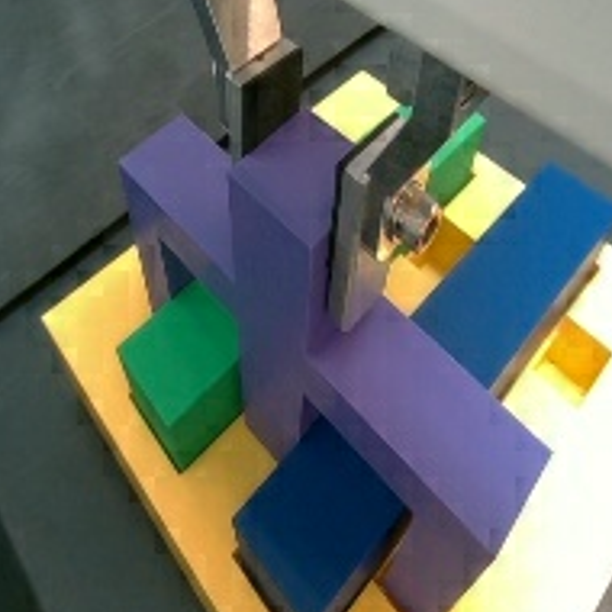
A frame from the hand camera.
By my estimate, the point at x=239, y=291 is 6.3 inches from the camera.
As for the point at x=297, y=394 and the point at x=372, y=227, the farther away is the point at x=297, y=394.
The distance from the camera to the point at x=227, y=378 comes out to 7.6 inches.
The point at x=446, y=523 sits 5.2 inches from the camera.
